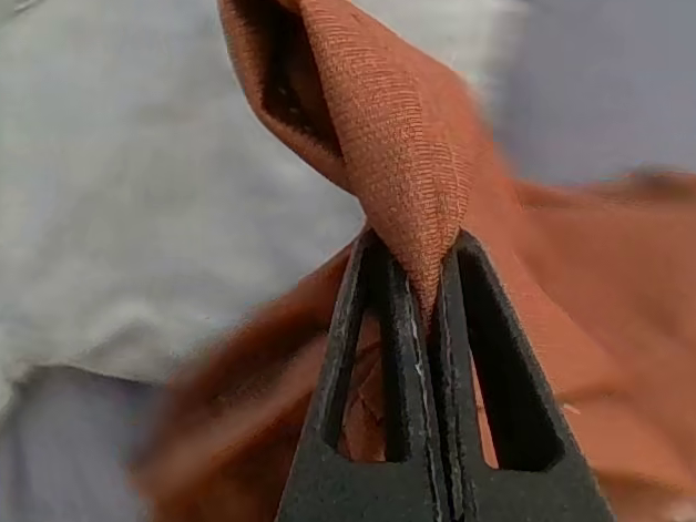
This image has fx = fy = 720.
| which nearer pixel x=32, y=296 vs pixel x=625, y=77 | Pixel x=32, y=296. |
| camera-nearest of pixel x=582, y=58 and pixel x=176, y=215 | Pixel x=176, y=215. |
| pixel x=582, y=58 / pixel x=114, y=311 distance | 36.9 cm. |
